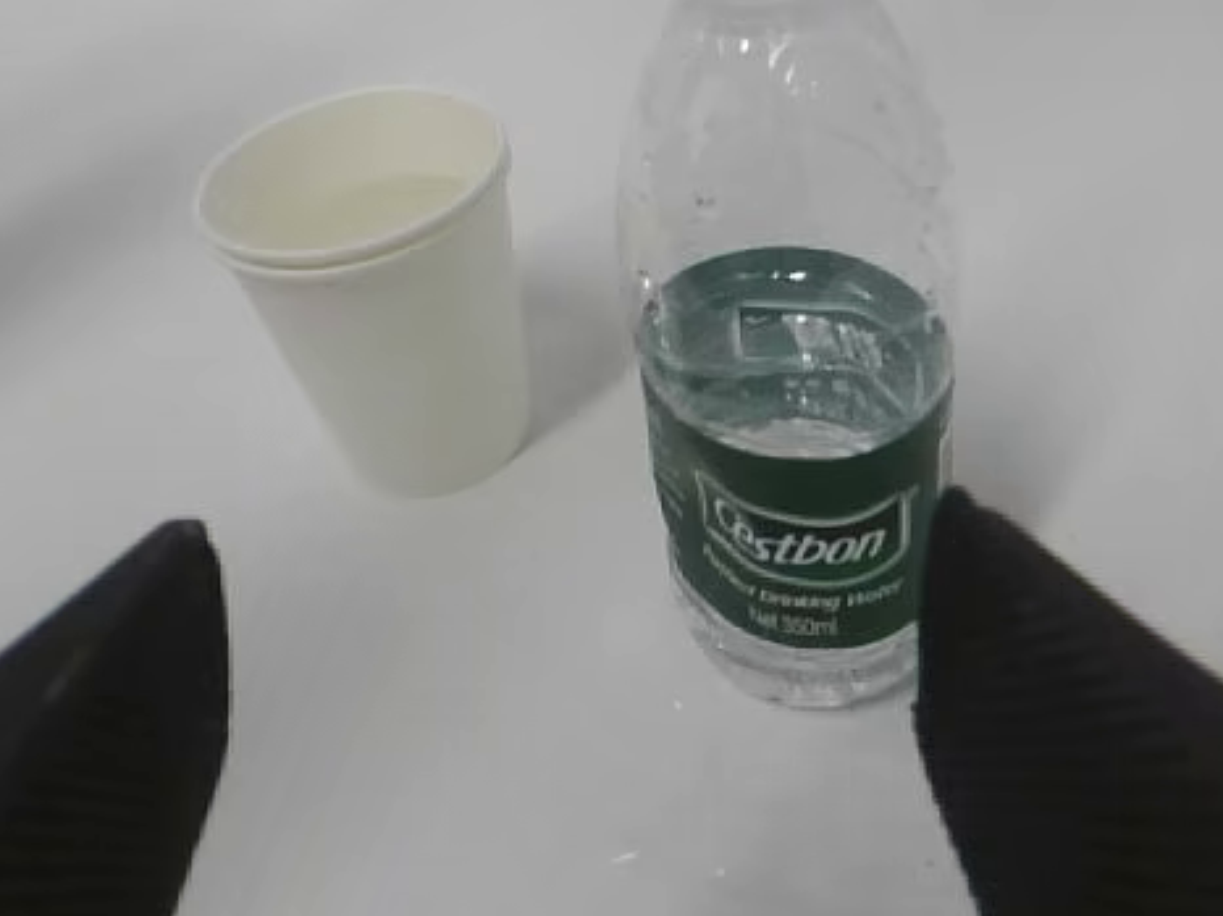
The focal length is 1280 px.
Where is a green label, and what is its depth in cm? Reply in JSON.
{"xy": [801, 552], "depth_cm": 23.3}
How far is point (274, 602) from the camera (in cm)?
32.2
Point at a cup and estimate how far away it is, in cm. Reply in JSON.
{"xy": [352, 216], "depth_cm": 34.5}
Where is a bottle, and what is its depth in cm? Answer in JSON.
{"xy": [783, 229], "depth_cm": 20.8}
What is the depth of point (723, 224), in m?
0.21
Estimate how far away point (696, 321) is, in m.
0.22
